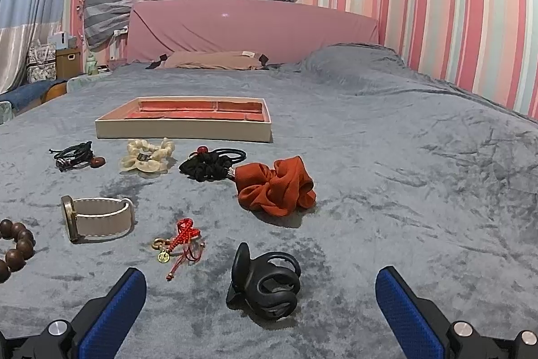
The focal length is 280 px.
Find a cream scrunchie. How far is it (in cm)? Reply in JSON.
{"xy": [146, 157], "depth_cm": 34.5}
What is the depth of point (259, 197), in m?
0.279
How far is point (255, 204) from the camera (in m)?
0.284
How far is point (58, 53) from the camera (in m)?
1.615
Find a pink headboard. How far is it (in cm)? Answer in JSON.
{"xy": [284, 31], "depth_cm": 183.8}
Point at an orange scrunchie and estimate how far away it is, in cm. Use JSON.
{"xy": [276, 190], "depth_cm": 26.8}
